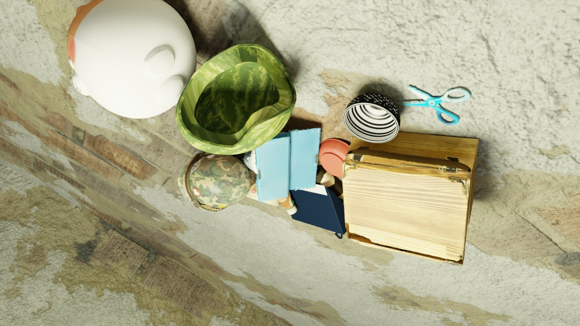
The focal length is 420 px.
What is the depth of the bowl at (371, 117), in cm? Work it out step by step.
Opposite edges: (342, 117), (400, 117)
True size ≈ 12.4 cm
Apparent size = 400 - 342 = 58 px
Depth = focal length × true size / apparent size = 420 × 12.4 / 58 = 89.8 cm
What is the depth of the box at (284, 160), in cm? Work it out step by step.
Opposite edges: (284, 132), (284, 198)
True size ≈ 17.3 cm
Apparent size = 198 - 132 = 66 px
Depth = focal length × true size / apparent size = 420 × 17.3 / 66 = 110.1 cm
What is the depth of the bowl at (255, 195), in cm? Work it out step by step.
Opposite edges: (249, 189), (279, 203)
True size ≈ 10.9 cm
Apparent size = √((279 - 249)² + (203 - 189)²) = 33 px
Depth = focal length × true size / apparent size = 420 × 10.9 / 33 = 138.7 cm
